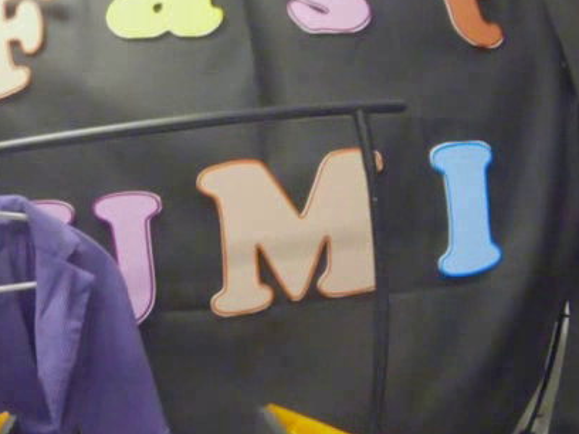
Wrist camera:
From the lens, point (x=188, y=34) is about 88.9 centimetres away.
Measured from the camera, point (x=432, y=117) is 96.3 centimetres away.
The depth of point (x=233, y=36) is 90.8 centimetres.
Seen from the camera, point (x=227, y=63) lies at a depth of 89.6 centimetres.
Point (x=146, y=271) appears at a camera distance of 82.9 centimetres.
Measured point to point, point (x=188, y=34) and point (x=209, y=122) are 49.5 centimetres apart.
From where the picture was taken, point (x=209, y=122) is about 52.3 centimetres away.
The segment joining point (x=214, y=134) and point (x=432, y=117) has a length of 48.4 centimetres.
